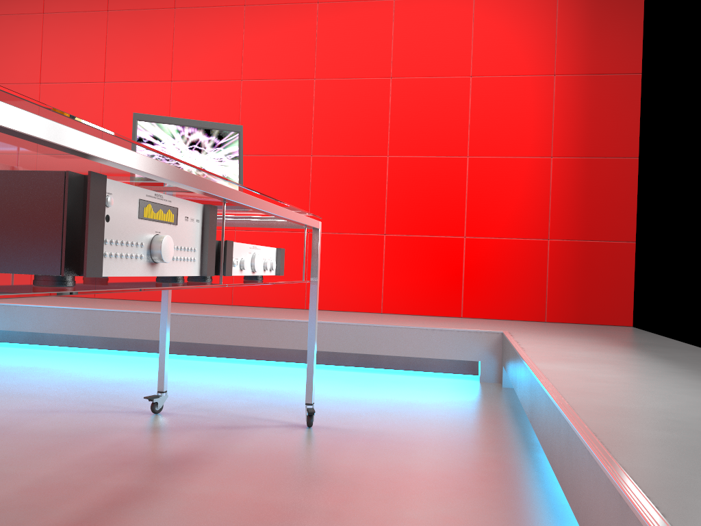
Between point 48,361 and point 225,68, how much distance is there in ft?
7.11

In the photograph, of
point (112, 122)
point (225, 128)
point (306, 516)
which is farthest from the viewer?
point (112, 122)

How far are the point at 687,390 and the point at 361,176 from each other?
263 cm

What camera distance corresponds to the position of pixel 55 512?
124 cm

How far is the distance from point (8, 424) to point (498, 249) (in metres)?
2.76

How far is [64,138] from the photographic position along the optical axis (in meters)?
0.71

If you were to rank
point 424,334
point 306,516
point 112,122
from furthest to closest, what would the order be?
point 112,122 → point 424,334 → point 306,516

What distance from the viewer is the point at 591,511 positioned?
3.12 ft

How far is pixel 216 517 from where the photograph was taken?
125 cm

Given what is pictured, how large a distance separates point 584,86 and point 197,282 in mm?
3135

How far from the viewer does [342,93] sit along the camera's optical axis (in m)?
3.92

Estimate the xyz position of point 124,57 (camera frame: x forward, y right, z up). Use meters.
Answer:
(4.19, -1.56, 1.42)

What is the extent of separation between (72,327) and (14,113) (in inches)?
118

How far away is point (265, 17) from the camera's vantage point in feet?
13.2

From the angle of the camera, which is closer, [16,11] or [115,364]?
[115,364]

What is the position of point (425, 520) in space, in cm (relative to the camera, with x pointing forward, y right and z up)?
(128, 16, -54)

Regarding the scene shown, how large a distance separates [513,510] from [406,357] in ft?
6.12

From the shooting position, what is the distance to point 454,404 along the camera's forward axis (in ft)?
7.95

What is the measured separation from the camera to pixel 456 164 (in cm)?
378

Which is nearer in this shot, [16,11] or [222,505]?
[222,505]

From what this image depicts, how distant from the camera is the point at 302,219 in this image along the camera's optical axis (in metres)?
1.77

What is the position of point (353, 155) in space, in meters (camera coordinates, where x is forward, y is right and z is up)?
(3.90, 0.02, 0.69)
